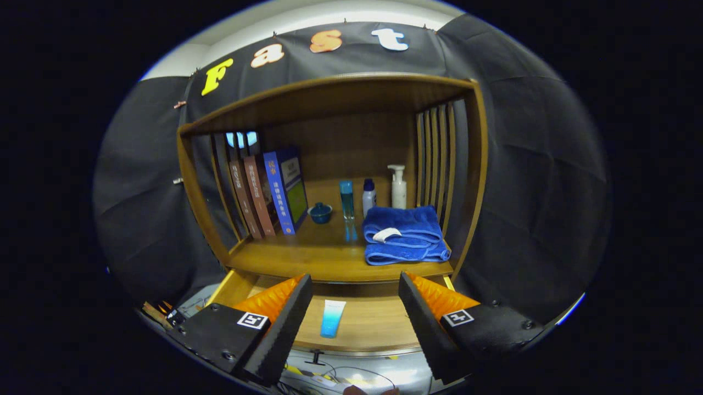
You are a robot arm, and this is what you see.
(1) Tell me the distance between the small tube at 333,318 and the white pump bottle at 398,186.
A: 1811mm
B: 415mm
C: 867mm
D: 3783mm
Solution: B
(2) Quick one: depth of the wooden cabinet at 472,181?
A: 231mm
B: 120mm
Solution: A
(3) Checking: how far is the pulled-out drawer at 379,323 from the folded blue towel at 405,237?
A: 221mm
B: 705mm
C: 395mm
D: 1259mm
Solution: A
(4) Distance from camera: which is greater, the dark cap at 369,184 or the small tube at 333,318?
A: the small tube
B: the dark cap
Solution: B
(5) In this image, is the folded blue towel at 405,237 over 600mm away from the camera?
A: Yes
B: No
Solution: B
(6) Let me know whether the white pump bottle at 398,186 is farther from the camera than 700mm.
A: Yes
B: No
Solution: B
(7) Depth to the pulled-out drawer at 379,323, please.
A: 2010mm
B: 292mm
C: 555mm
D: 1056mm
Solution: B
